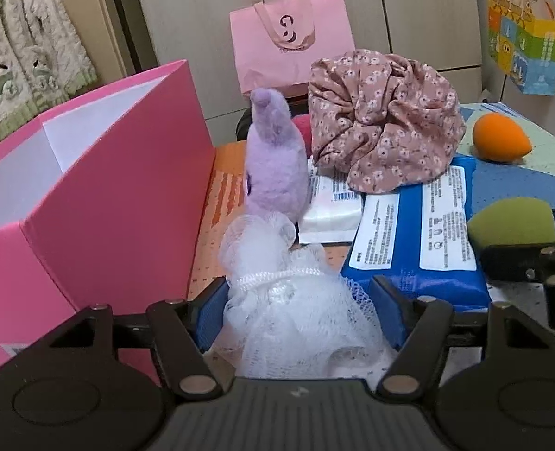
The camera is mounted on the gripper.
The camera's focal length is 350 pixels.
Input: Quick one: depth of the spot at pixel (75, 134) in mm?
Output: 338 millimetres.
Input: nearer the camera? the spot at pixel (250, 144) or the spot at pixel (244, 230)
Output: The spot at pixel (244, 230).
Input: Could you estimate how far the spot at pixel (170, 187) is from the camera in mm?
Output: 214 millimetres.
Input: Is the spot at pixel (350, 315) farther from the camera than the spot at pixel (299, 436), or is it the other way around?
Output: The spot at pixel (350, 315).
Input: What is the Euclidean distance between the spot at pixel (299, 436) and the spot at pixel (170, 187) in mm?
Output: 190 millimetres.
Input: What's the spatial distance between the spot at pixel (250, 144) and the spot at pixel (272, 0) in mm?
Output: 841 millimetres.
Input: At what distance from the camera does the spot at pixel (272, 0) appear in mm?
Output: 815 millimetres.
